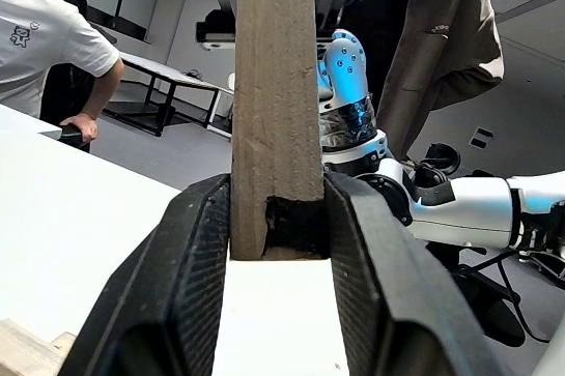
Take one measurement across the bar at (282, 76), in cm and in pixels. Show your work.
Physical span ≈ 2.5 cm
Endpoints: (236, 76), (315, 76)
Apparent span = 315 - 236 = 79 px
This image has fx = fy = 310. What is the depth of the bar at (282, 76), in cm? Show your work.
Depth = focal length · physical span / apparent span = 310 · 2.5 / 79 = 9.8 cm
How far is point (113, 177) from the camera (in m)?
0.63
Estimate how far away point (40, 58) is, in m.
1.04
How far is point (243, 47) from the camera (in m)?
0.10
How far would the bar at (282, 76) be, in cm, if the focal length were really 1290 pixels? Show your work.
Depth = focal length · physical span / apparent span = 1290 · 2.5 / 79 = 40.8 cm
